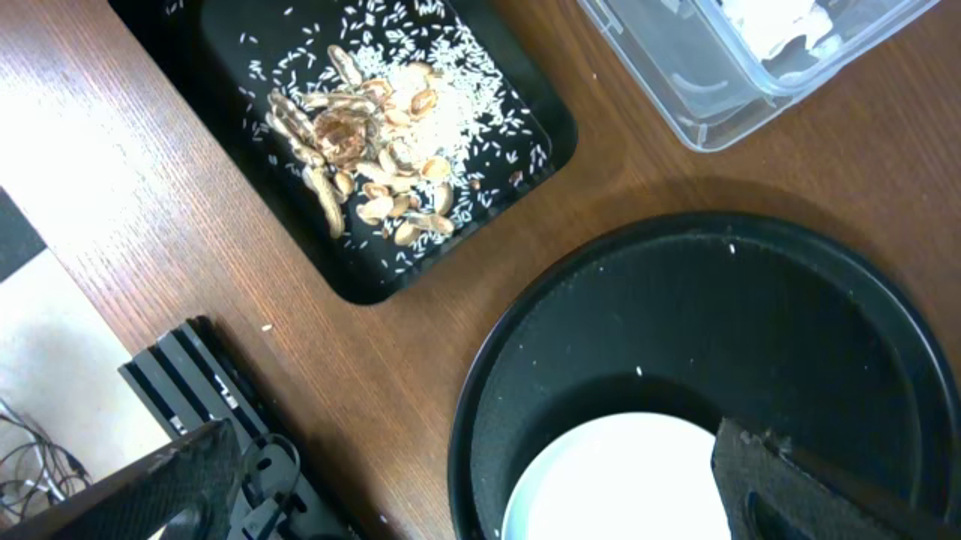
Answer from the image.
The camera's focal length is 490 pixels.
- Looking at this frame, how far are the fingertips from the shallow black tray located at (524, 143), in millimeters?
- 282 mm
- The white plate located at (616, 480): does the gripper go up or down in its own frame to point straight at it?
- Down
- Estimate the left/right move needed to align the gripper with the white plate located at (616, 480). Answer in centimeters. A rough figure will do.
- 10 cm right
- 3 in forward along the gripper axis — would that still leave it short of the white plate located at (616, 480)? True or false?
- True
